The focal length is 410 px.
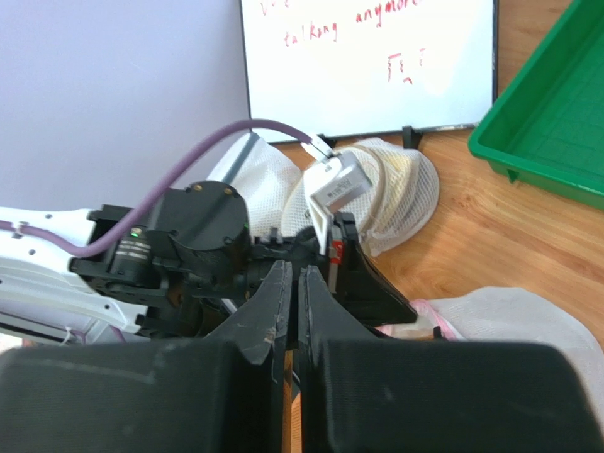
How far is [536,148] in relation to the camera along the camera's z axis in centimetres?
47.0

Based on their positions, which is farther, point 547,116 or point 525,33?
point 525,33

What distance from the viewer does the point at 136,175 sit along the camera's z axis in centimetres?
73.1

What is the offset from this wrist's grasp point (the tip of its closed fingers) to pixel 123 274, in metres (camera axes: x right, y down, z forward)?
(-0.137, 0.021, 0.164)

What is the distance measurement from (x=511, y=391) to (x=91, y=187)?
2.520 ft

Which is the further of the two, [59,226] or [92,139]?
[92,139]

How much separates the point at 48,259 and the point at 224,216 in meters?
0.161

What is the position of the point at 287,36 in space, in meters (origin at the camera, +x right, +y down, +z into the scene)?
(-0.023, -0.306, 0.648)

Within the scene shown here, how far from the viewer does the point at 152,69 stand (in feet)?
2.210

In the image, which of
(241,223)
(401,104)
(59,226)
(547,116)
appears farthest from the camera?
(401,104)

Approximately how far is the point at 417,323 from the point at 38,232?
0.344 meters

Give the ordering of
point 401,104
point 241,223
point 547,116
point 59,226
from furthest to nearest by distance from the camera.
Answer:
point 401,104 > point 547,116 > point 59,226 > point 241,223

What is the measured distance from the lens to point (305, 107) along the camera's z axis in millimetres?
653

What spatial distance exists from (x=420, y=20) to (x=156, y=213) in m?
0.433

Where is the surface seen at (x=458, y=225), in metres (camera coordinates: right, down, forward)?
(0.187, -0.001, 0.484)

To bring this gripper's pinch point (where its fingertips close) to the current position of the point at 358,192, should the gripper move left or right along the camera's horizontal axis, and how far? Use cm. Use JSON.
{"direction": "right", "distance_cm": 4.5}

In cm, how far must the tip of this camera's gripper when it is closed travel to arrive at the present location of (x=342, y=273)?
18.6

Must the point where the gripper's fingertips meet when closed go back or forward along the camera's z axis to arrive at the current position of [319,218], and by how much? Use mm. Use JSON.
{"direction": "forward", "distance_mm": 167}

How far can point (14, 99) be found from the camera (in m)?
0.581

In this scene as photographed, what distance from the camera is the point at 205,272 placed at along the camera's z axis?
11.60 inches

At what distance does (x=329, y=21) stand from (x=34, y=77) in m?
0.441

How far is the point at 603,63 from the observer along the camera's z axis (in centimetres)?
47.2

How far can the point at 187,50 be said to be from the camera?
2.275ft

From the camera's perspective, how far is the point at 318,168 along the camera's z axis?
313mm

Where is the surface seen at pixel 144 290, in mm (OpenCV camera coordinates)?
(-126, 52, 324)

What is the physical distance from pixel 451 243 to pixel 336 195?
235mm

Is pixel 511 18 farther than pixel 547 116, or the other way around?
pixel 511 18
